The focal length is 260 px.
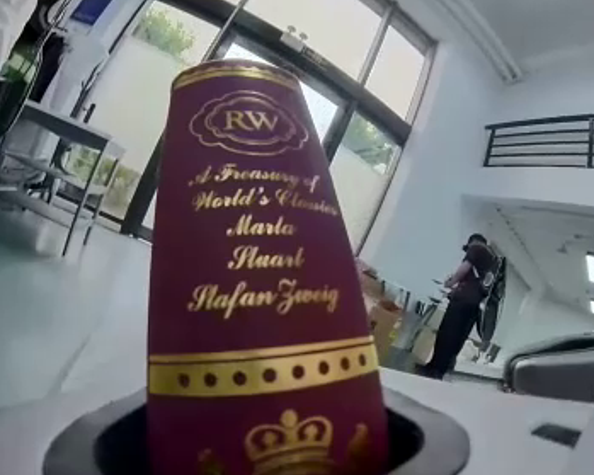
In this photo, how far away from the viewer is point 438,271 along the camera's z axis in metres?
3.651

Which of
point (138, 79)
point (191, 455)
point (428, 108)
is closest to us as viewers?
point (191, 455)

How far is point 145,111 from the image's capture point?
209.7 cm

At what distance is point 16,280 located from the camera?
70.4cm

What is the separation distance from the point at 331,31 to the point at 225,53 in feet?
4.561

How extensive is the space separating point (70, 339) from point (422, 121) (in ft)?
13.113

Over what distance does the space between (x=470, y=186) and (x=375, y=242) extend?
1883 millimetres

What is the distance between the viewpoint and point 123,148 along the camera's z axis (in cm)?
140.8

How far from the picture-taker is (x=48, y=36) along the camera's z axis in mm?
1165

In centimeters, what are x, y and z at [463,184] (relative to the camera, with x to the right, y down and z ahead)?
(251.9, -78.2, 359.3)

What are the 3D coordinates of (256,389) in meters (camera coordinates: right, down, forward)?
(-0.010, 0.042, 0.064)

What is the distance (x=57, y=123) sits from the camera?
998 millimetres

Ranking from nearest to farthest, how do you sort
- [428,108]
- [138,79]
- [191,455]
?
[191,455] < [138,79] < [428,108]

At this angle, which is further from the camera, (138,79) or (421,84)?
(421,84)

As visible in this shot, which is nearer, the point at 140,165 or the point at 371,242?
the point at 140,165

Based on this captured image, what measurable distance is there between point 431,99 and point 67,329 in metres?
4.265

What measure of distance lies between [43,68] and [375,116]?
11.388 ft

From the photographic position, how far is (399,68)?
3208mm

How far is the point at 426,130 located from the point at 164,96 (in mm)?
3149

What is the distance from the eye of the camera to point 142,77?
6.611 ft

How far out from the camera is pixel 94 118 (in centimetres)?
189.7

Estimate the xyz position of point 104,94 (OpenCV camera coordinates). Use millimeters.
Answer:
(-1827, -1436, 1892)
